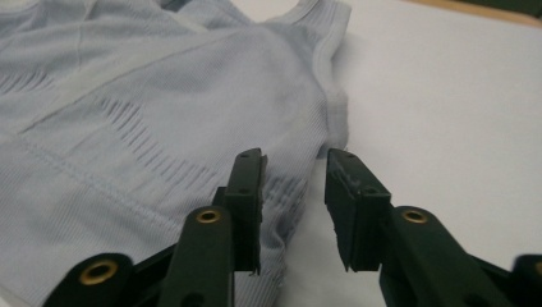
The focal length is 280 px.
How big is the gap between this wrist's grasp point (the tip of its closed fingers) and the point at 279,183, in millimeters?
12

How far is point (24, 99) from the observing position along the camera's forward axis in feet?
0.63

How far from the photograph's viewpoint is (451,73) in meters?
0.24

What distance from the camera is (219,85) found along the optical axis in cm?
19.2

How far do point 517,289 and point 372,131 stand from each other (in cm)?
14.7

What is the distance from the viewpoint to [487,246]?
14.2 centimetres

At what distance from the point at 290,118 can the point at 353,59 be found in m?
0.13

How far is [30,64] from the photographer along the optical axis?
0.686 feet

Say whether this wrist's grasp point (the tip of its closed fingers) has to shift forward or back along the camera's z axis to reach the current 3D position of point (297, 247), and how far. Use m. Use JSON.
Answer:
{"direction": "forward", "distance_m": 0.028}

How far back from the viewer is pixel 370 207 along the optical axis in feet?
0.24

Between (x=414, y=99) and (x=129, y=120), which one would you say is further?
(x=414, y=99)

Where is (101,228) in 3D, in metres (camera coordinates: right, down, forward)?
(-0.072, 0.032, 0.118)

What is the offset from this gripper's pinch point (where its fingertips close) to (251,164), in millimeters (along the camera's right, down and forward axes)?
(-15, -3, -21)

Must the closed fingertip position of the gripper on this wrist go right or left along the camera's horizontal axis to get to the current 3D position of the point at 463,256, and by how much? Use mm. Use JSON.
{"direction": "right", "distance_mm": 28}

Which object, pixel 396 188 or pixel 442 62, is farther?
pixel 442 62

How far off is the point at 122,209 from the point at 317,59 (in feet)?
0.52

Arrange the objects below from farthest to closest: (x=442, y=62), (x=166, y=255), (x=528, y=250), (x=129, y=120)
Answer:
(x=442, y=62), (x=129, y=120), (x=528, y=250), (x=166, y=255)

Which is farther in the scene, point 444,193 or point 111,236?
point 444,193

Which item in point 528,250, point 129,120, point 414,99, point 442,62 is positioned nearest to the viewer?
point 528,250

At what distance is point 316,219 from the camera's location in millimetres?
150

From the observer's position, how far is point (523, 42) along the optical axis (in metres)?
0.29

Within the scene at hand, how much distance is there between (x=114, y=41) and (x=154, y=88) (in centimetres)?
8.4

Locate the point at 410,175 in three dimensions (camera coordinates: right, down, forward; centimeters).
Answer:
(8.6, 1.4, 17.0)

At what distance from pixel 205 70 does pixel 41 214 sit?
12.5cm

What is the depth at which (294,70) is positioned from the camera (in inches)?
7.40

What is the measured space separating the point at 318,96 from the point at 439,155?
8.9 centimetres

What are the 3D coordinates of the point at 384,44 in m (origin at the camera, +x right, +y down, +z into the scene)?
(0.112, -0.108, 0.273)
